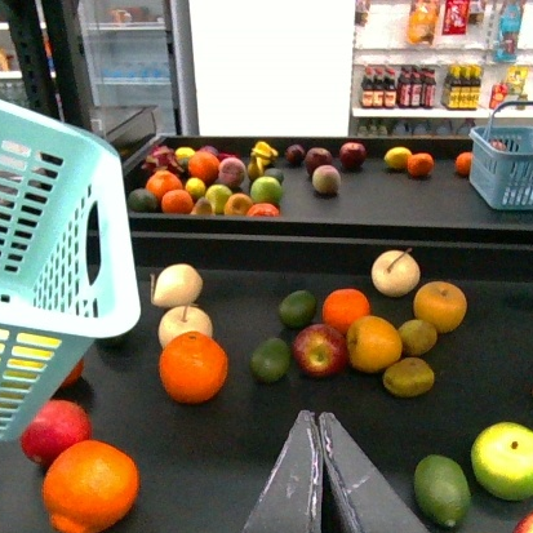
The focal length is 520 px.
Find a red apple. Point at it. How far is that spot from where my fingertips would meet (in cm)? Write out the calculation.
Where the fingertips would meet: at (310, 431), depth ~ 10.0 cm
Red apple: at (318, 350), depth ~ 75.7 cm
Forward = object depth - fingertip depth = 75.7 - 10.0 = 65.7 cm
Right of the fingertips ~ 6.3 cm
Down from the fingertips ~ 2.8 cm
Straight-line distance = sqrt(forward**2 + right**2 + down**2) = sqrt(65.7**2 + 6.3**2 + 2.8**2) = 66.1 cm
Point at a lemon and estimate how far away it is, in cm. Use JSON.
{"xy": [396, 158], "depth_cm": 178.2}
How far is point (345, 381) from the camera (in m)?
0.78
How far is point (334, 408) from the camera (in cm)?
72.7
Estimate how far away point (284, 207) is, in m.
1.50
